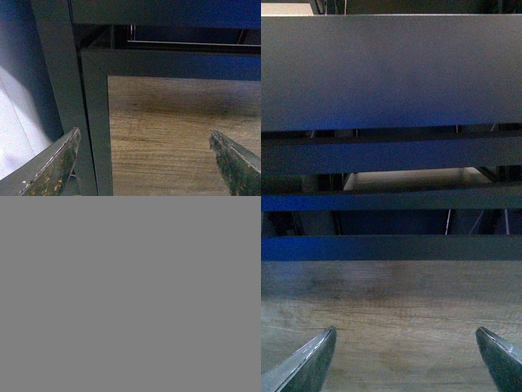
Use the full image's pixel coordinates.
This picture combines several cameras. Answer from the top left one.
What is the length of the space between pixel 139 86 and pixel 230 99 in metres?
0.118

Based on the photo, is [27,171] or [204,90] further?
[204,90]

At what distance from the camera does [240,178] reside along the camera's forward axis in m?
0.076

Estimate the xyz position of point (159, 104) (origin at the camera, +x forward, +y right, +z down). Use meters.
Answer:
(0.215, 0.039, 0.006)

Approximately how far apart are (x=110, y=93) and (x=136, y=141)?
0.324 ft

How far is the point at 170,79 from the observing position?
7.56 inches

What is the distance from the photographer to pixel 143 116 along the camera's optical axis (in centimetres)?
23.0

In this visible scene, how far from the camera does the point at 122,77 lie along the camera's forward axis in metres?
0.193

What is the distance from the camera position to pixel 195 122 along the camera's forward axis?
231mm

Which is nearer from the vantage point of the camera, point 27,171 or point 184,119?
point 27,171

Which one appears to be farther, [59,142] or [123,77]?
[123,77]

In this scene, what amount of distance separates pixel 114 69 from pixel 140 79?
32mm

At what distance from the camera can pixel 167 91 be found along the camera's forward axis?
0.203m

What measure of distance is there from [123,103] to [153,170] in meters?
0.160

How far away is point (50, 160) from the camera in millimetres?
69

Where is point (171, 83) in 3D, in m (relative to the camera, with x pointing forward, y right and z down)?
(0.196, 0.050, -0.019)

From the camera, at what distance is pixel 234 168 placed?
3.12 inches
